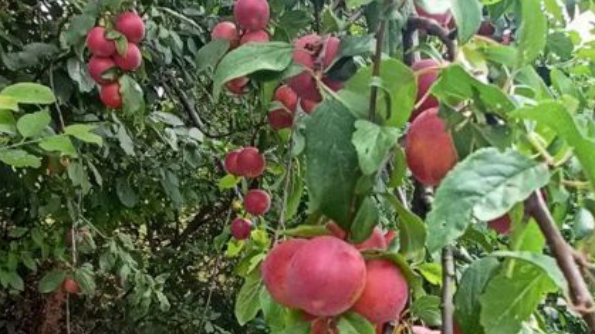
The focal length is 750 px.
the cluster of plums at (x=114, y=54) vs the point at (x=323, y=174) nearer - the point at (x=323, y=174)
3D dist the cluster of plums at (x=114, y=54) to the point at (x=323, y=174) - 17.9in
